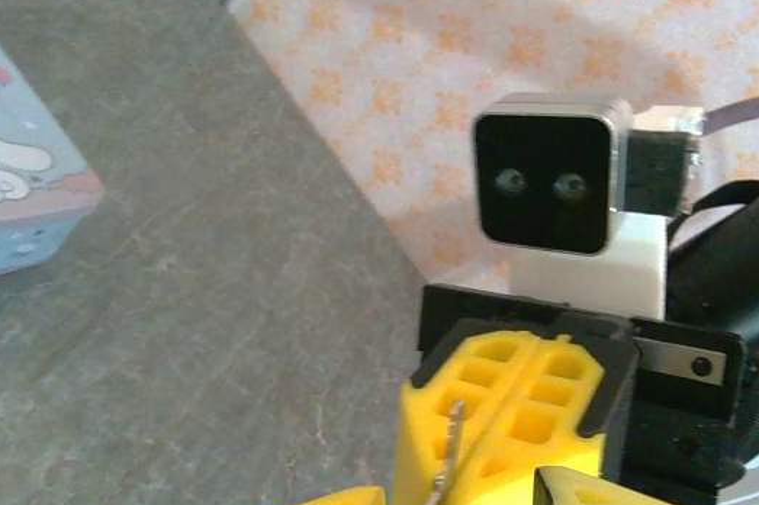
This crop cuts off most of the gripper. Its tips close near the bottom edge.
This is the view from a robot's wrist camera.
In the left-right direction, how far is the cartoon lid at pixel (31, 169) from the fingers? Write numbers in words. -> left by twenty-five centimetres
Approach-axis distance from fingertips to the cartoon lid at pixel (31, 169), please. Write numbers in words. -> twenty-five centimetres
Need depth of the key at pixel (452, 437) from the camera. Write numbers in words. -> twelve centimetres
